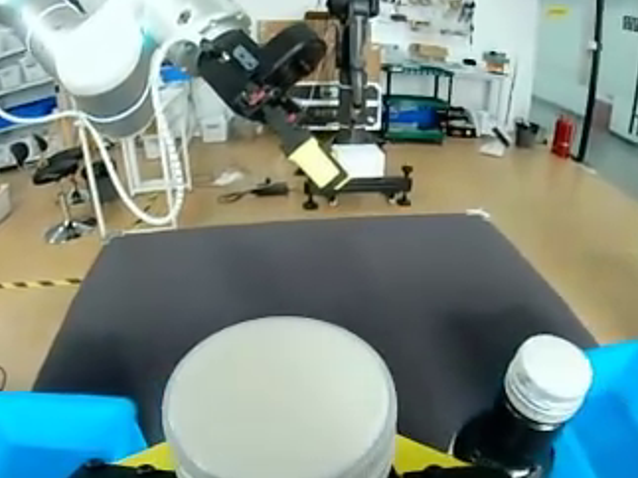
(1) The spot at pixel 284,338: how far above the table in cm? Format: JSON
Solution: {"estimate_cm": 25.7}
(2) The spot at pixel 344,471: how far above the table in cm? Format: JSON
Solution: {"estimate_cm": 25.3}
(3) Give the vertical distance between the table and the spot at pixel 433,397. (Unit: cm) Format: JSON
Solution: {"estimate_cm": 0.0}
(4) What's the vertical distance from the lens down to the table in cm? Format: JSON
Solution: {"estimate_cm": 31.4}
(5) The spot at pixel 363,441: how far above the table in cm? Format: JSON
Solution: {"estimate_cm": 25.4}
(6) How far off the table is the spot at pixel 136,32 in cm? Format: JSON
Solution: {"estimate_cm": 33.1}
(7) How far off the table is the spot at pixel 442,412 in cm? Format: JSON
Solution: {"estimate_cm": 0.0}
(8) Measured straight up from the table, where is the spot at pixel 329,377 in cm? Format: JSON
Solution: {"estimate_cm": 25.6}
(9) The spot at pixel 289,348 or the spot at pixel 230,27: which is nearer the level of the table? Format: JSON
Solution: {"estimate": "spot at pixel 289,348"}
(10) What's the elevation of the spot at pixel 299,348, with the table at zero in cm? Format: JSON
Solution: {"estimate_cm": 25.7}
